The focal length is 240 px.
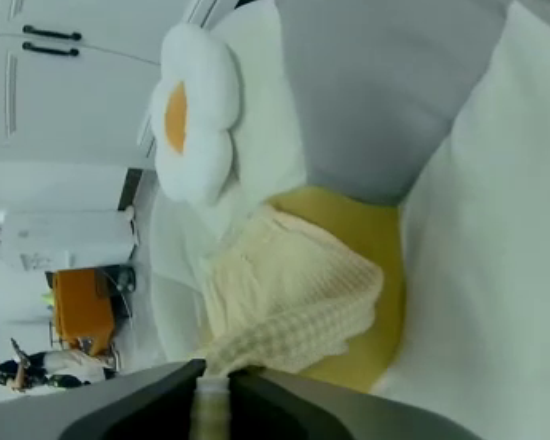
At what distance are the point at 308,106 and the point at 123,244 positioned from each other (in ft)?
4.820

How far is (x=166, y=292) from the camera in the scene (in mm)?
522

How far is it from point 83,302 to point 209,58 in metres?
1.891

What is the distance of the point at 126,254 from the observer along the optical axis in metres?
1.352

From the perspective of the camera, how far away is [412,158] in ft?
0.752

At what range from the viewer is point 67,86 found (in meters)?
0.394

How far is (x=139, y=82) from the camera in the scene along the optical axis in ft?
1.664

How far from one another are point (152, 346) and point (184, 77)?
1.272 metres

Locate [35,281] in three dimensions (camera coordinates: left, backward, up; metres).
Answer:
(1.997, -1.362, -0.495)

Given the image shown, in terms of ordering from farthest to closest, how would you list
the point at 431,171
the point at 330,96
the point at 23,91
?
the point at 23,91 → the point at 330,96 → the point at 431,171

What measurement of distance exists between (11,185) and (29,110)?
0.869 meters

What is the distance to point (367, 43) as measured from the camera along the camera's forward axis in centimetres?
22.2

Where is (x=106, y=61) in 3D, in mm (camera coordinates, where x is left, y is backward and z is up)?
(358, -416, 381)

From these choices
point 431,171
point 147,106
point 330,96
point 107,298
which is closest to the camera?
point 431,171

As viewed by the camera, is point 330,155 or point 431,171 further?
point 330,155

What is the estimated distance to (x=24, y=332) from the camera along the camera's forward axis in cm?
182.9

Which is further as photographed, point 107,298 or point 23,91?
point 107,298

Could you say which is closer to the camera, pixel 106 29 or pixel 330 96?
pixel 330 96

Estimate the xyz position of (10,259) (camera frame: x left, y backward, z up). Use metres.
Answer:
(1.414, -0.801, -0.183)

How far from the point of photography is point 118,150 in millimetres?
617

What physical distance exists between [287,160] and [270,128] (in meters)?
0.059

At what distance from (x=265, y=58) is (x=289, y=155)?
15.3 cm

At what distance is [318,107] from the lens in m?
0.277
